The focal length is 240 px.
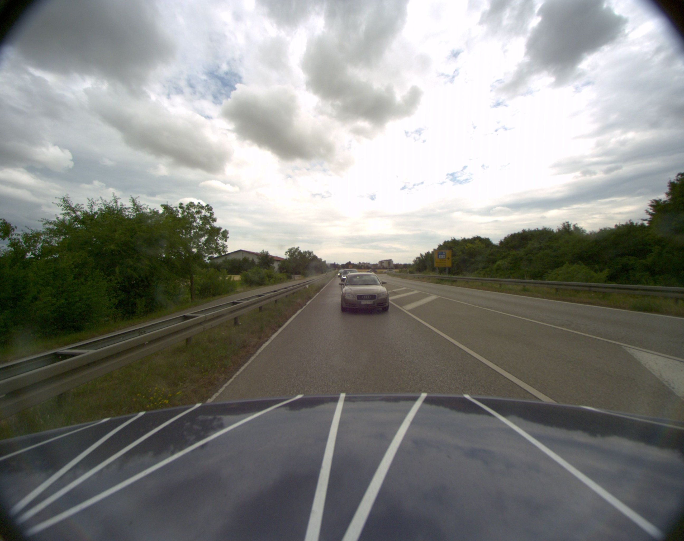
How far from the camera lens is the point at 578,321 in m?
6.87

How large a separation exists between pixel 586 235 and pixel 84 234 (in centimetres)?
3297

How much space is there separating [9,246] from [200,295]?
11526 mm

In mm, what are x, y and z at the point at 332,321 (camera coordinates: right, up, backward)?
(-363, -1567, -7822)

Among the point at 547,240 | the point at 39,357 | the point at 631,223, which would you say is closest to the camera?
the point at 39,357

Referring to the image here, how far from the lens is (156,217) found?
1000 centimetres

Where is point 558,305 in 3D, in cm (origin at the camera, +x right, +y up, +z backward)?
(865, -129, -965)

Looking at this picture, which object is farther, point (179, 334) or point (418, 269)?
point (418, 269)

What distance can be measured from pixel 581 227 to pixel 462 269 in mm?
14427

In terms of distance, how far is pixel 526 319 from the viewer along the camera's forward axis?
7.30 meters

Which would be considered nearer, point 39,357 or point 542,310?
point 39,357

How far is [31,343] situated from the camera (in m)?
5.96

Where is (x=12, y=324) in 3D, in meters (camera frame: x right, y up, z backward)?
(-7.27, -1.13, -5.28)

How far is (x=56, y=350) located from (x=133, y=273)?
4.56 meters

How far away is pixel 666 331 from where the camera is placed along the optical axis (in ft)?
18.7

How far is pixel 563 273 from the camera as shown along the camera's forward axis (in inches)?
484

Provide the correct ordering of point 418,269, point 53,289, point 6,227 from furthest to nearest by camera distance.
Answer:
1. point 418,269
2. point 6,227
3. point 53,289

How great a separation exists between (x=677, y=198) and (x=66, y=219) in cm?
3003

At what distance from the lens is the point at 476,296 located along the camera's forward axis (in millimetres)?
13309

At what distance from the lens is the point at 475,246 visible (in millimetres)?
36626

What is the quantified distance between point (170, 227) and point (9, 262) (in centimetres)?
468

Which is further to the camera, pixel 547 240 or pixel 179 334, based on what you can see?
pixel 547 240

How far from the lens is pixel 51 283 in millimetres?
6142
